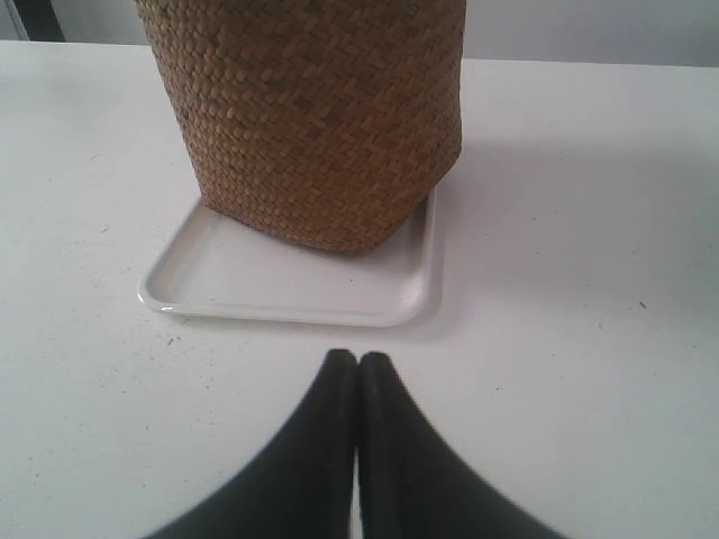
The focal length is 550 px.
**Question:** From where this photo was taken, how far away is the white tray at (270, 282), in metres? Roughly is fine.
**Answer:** 0.38 m, roughly.

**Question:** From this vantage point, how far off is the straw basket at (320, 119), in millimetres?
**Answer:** That's 320 mm.

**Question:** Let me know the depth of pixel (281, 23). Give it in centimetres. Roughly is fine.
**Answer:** Around 28 cm.

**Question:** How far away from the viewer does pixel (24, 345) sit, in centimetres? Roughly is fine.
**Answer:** Somewhere near 35 cm.

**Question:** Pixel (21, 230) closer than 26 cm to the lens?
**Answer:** no

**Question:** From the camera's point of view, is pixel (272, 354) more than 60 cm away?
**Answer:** no

